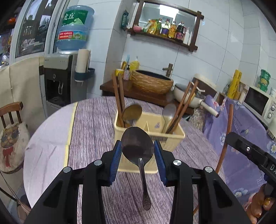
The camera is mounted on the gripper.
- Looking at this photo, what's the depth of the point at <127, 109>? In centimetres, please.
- It's roughly 20.8 centimetres from the lens.
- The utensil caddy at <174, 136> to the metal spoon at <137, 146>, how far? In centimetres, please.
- The distance is about 11.0 centimetres.
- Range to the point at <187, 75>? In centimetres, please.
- The camera is 107.3 centimetres from the point at <187, 75>.
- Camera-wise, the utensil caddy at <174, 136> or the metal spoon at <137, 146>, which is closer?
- Closer: the metal spoon
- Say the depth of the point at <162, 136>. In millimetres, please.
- About 189 millimetres from the camera.
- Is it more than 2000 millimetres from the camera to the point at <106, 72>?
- No
